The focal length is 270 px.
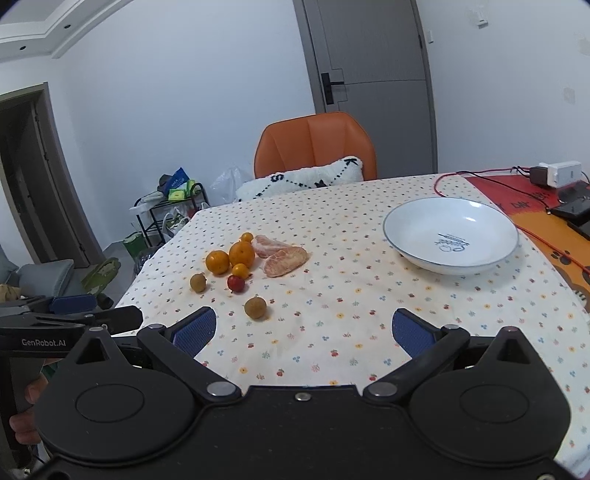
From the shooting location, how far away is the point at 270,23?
1.48m

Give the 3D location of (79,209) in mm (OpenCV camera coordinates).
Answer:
(-2256, -339, 2071)

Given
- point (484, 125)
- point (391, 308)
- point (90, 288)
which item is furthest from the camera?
point (90, 288)

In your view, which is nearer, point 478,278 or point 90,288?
point 478,278

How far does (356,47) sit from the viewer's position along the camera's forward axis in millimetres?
1535

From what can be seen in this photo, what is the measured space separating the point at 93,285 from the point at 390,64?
3.05 meters

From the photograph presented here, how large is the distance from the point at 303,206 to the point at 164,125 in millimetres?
1916

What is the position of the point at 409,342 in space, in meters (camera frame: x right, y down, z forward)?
(0.046, 0.043, 0.109)

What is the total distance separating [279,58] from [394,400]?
207.0 centimetres

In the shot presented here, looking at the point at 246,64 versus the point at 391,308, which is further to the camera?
the point at 246,64

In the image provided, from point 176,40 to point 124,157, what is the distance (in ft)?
3.70

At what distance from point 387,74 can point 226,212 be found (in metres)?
1.66

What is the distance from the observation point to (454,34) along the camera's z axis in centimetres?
102.4

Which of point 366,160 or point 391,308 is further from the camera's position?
point 366,160

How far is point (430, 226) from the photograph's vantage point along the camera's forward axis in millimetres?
418

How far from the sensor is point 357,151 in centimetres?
100.7

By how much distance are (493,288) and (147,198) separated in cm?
235.1

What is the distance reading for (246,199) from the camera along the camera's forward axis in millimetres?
966

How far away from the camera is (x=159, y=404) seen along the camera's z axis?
0.149ft

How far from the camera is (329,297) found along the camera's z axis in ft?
1.10

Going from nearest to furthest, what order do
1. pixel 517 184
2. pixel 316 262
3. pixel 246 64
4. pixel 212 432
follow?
pixel 212 432 < pixel 316 262 < pixel 517 184 < pixel 246 64

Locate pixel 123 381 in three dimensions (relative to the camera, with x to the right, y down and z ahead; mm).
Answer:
(-44, 33, 50)

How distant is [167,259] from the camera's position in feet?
1.68
